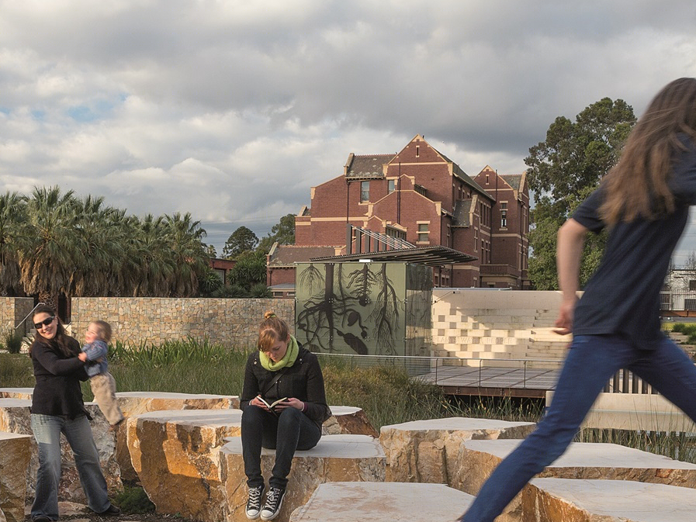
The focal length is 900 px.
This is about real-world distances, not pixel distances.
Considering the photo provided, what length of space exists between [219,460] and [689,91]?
350cm

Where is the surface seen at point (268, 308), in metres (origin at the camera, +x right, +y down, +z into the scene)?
(-2.57, 1.54, 28.70)

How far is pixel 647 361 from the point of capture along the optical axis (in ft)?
9.51

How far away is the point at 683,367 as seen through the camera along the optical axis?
9.61ft

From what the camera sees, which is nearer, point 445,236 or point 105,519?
point 105,519

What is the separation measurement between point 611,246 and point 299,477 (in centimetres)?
279

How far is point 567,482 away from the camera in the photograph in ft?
12.8

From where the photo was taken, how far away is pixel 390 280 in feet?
61.5

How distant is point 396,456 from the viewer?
6.00 m

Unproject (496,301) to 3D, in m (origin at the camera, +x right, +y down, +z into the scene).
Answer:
(4.50, 1.28, 27.82)

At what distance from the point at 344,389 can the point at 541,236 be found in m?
24.9

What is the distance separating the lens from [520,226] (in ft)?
225

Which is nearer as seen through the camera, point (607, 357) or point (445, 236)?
point (607, 357)

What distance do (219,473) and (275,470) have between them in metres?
0.68

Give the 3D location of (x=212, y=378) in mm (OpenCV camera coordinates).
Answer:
(-1824, 1587, 11912)

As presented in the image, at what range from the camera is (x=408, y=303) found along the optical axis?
62.4 feet

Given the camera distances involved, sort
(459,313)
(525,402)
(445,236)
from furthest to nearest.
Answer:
(445,236) > (459,313) > (525,402)

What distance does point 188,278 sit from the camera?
5943 centimetres

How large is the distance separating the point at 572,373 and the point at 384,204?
177 feet

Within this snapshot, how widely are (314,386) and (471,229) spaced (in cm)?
5384

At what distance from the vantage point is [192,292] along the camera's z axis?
6066 cm

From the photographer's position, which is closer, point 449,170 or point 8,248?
point 8,248

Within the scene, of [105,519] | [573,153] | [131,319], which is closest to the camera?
[105,519]
